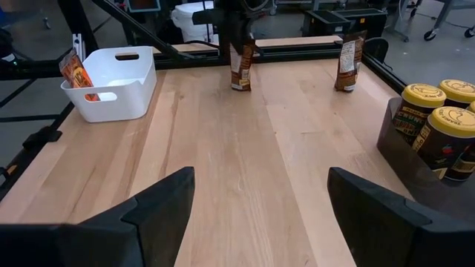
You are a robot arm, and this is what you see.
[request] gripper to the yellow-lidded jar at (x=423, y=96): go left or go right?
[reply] right
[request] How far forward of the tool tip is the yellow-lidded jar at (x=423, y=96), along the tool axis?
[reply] ~21.8cm
